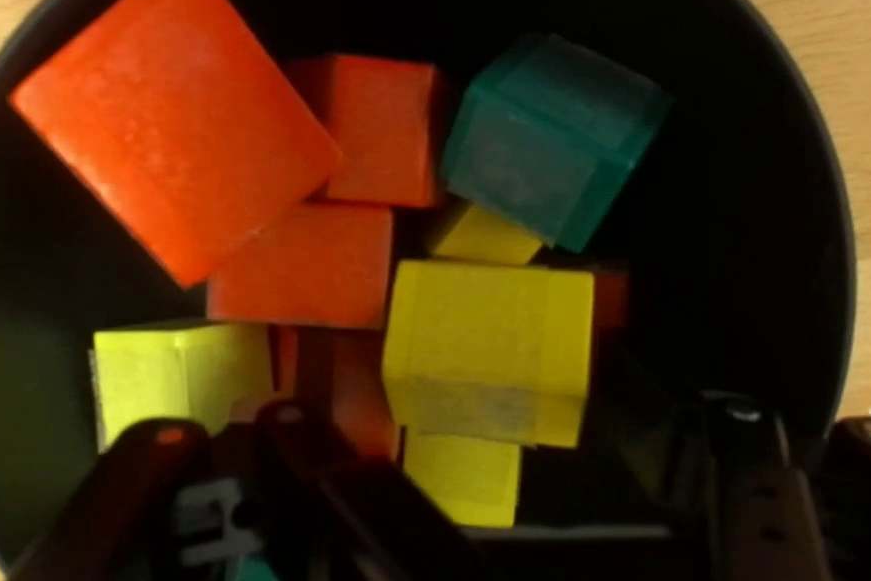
Input: If the image were flipped so that up becomes down, which side of the red block @ (307, 276) would the yellow-green block @ (463, 469) be on, left or right?
Output: Right.
Input: From the camera's view, can you rule out the red block @ (307, 276) being to the left of the yellow block @ (485, 364)?
Output: No.
Input: If the yellow-green block @ (463, 469) had been mistakenly moved to exactly where the orange-red block @ (161, 104) is, which way would it need to go back in the image, right or left?
Output: Right.
Input: Starting from the centre of the picture, which direction leads away from the orange-red block @ (161, 104), left or right?
Output: Right.
